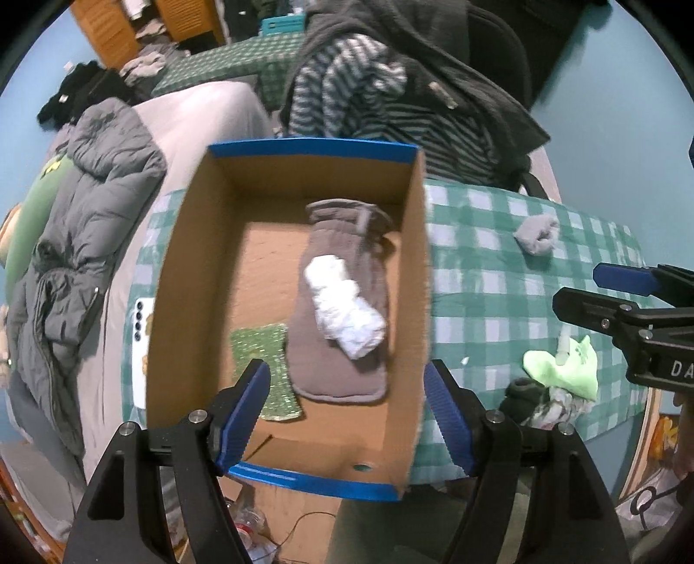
<question>Is the spot at pixel (489, 194) farther from the camera than the spot at pixel (159, 307), or is it the other way around?</question>
<answer>the spot at pixel (489, 194)</answer>
